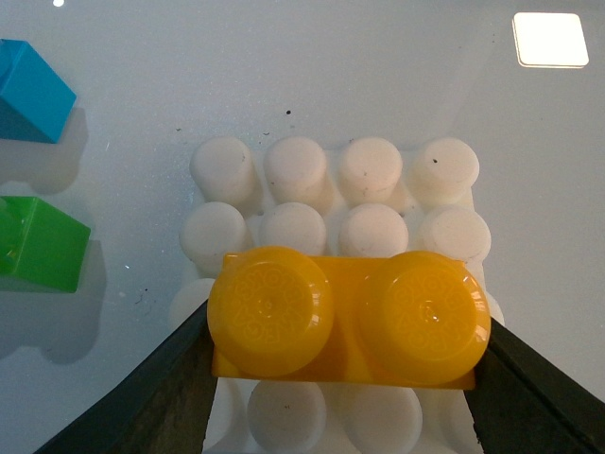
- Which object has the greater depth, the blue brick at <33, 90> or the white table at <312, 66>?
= white table
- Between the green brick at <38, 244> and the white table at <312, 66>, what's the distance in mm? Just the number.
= 158
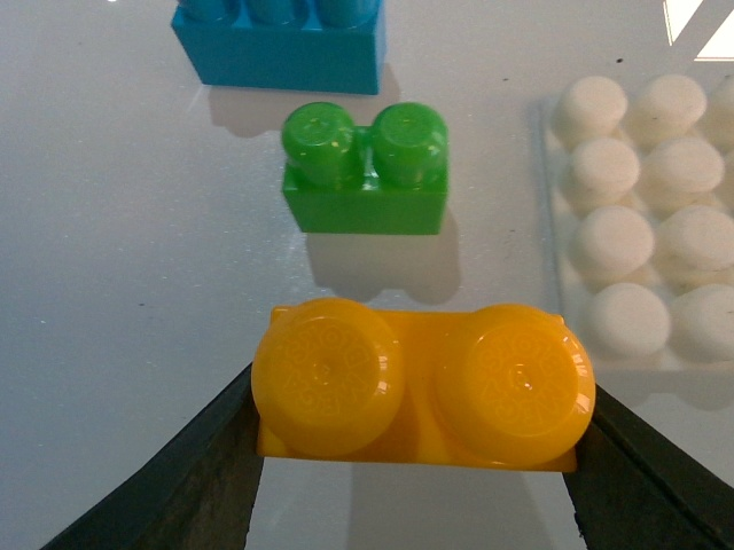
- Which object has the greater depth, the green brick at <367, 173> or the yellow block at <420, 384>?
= green brick
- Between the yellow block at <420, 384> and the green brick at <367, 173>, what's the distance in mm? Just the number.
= 105
